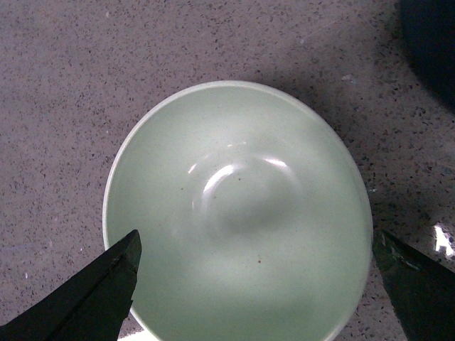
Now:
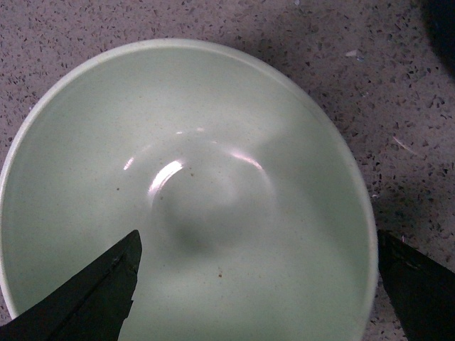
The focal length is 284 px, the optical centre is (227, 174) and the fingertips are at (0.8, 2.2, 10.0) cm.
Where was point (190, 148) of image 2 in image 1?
[238, 158]
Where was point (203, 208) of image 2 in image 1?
[247, 205]
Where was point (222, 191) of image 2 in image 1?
[263, 191]
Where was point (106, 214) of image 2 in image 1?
[173, 208]
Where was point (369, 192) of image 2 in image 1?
[366, 187]
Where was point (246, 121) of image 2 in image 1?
[275, 134]
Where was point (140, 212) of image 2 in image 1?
[198, 208]
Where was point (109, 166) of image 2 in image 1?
[177, 170]
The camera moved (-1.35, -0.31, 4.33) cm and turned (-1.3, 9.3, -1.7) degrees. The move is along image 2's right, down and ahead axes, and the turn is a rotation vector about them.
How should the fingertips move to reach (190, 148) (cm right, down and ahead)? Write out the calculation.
In image 1: (238, 158)
Lens distortion: small
Without the rotation = (238, 158) rotated by (1.3, -9.3, 1.7) degrees = (192, 151)
Disparity in y = 151 − 148 = 3 px, too small to triangulate
Depth by eye ≈ 13.6 cm
Right of the camera = (x − centre x) × depth ÷ focal length = (190 − 227) × 13.6 ÷ 284 = -1.8 cm
Down from the camera = (y − centre y) × depth ÷ focal length = (148 − 174) × 13.6 ÷ 284 = -1.2 cm
From the fingertips = (right, down, depth) − fingertips = (-1.8, -1.2, 13.6) − (0.8, 2.2, 10.0) = (-2.6, -3.4, 3.6) cm
Between the fingers? no
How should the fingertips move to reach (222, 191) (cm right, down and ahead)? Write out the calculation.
In image 1: (263, 191)
Lens distortion: small
Without the rotation = (263, 191) rotated by (1.3, -9.3, 1.7) degrees = (216, 185)
Disparity in x = 216 − 222 = -6 px, too small to triangulate
Depth by eye ≈ 13.9 cm
Right of the camera = (x − centre x) × depth ÷ focal length = (222 − 227) × 13.9 ÷ 284 = -0.2 cm
Down from the camera = (y − centre y) × depth ÷ focal length = (191 − 174) × 13.9 ÷ 284 = 0.8 cm
From the fingertips = (right, down, depth) − fingertips = (-0.2, 0.8, 13.9) − (0.8, 2.2, 10.0) = (-1.0, -1.4, 3.9) cm
Between the fingers? no
